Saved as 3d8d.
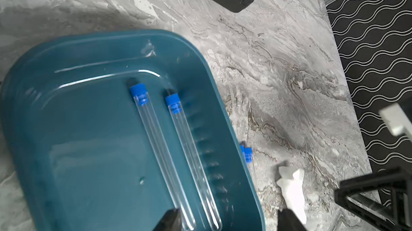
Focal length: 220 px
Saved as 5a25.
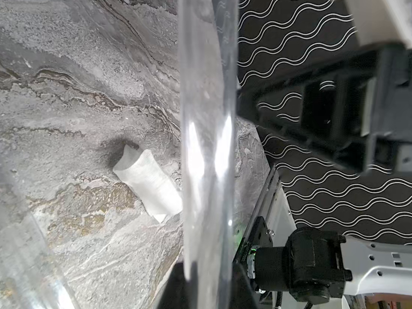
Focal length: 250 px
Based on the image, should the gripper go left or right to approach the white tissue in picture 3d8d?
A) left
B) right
B
